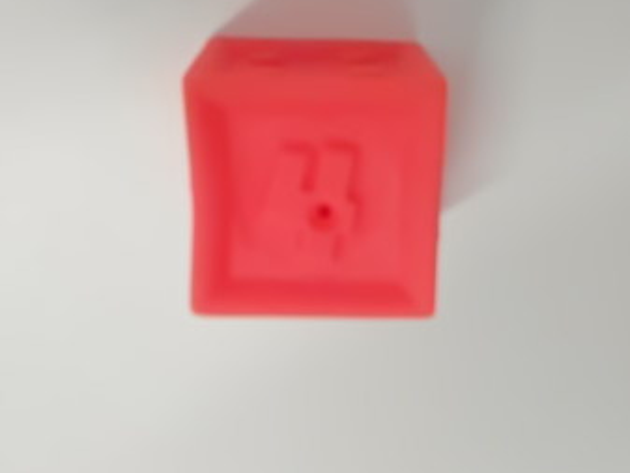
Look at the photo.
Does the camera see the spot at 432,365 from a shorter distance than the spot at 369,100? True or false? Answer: false
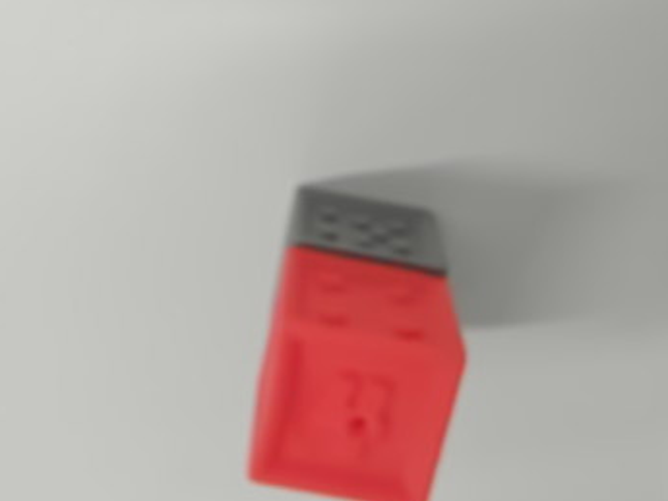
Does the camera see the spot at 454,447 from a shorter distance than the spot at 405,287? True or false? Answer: false
